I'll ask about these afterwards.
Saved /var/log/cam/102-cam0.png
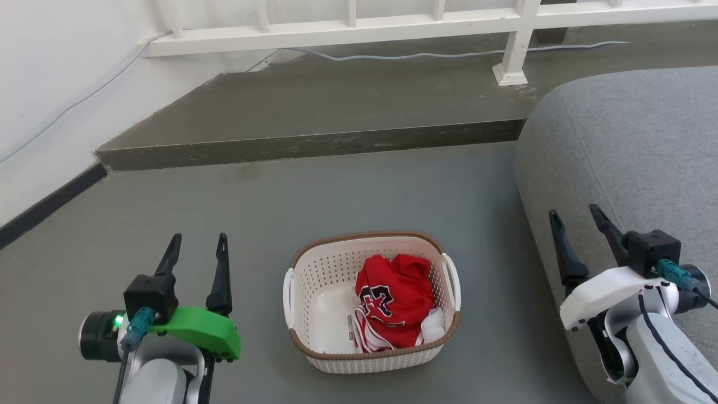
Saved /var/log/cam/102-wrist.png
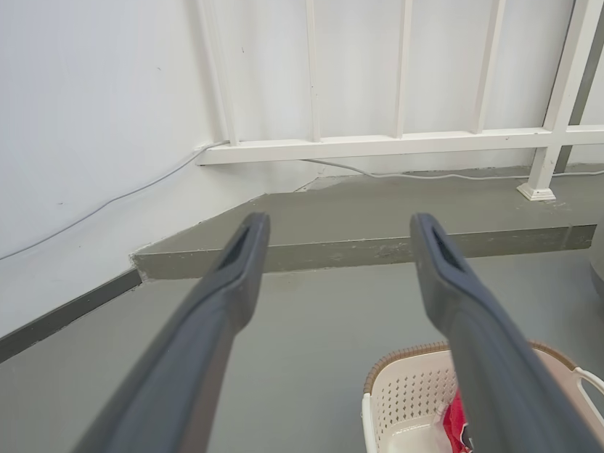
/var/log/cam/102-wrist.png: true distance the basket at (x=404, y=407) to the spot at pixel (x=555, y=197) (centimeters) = 72.2
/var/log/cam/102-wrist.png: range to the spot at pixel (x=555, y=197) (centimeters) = 88.8
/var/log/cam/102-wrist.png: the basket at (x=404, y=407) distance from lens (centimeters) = 52.3
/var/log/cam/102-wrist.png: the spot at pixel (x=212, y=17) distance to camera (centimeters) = 68.1
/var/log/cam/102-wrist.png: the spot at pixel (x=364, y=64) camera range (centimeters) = 95.0
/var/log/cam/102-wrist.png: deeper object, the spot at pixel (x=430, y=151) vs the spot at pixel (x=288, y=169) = spot at pixel (x=288, y=169)
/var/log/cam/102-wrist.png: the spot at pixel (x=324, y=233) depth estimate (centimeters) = 83.9
